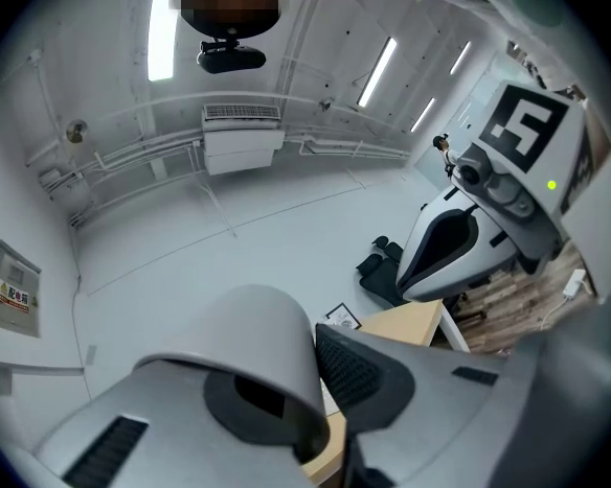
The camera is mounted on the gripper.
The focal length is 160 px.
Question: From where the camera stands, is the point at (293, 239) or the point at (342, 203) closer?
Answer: the point at (293, 239)

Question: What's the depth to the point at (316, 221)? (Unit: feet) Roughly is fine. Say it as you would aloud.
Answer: six feet

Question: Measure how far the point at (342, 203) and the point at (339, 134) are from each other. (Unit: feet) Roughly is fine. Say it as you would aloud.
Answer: five feet

